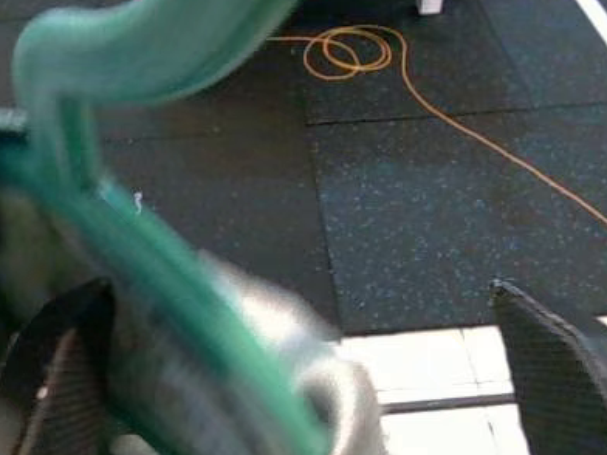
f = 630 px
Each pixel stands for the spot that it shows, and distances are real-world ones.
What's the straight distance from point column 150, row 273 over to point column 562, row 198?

106.0 centimetres or so.

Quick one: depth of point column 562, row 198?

About 105.7 centimetres.

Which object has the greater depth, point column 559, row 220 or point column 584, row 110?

Point column 584, row 110, I'd say.

